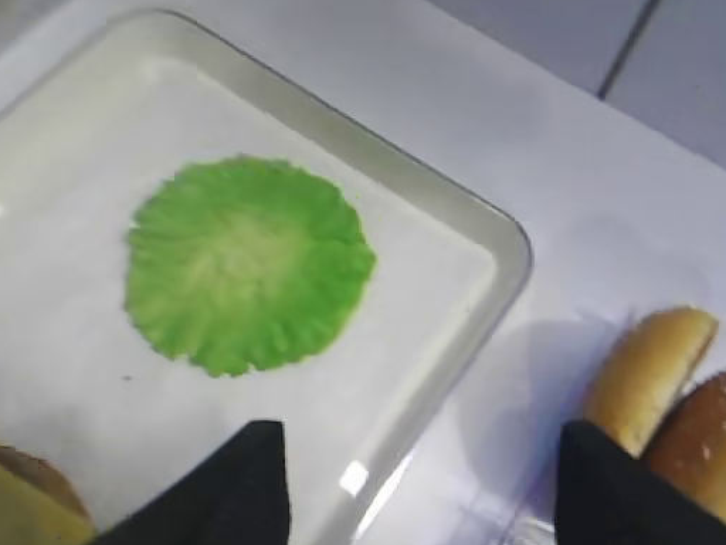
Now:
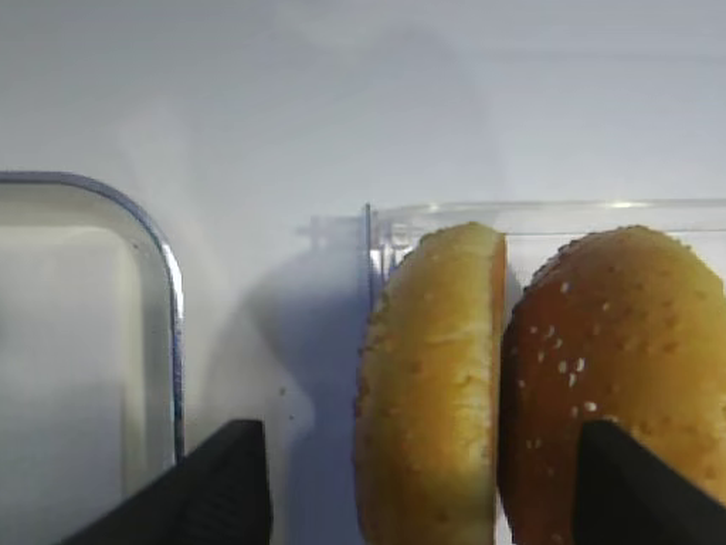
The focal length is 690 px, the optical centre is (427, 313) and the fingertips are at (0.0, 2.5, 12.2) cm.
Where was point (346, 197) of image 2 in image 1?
[610, 305]
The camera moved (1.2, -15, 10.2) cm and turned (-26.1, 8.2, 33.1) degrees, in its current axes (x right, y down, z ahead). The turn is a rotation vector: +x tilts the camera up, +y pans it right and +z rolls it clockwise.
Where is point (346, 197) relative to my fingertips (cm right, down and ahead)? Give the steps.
In image 1: (610, 305)
Lens distortion: small
Without the rotation = (610, 305) rotated by (26.1, -8.2, -33.1) degrees = (395, -100)
Parallax in y = -100 - 197 = -297 px
Pixels from centre = -100 - 313 = -413 px
Depth = (focal length · move down - pixels from centre · move ahead) / parallax = (690 · (-15) - (-413) · 10.2) / (-297) = (-10350 - (-4212.6)) / (-297) = -6137.4 / (-297) = 20.7 cm
Right of the camera = (x - centre x) · depth / focal length = (346 - 427) · 20.7 / 690 = -2.4 cm
Down from the camera = (y - centre y) · depth / focal length = (197 - 313) · 20.7 / 690 = -3.5 cm
From the fingertips = (right, down, depth) - fingertips = (-2.4, -3.5, 20.7) - (0.0, 2.5, 12.2) = (-2.4, -6.0, 8.5) cm
Is that point where the fingertips would close? no
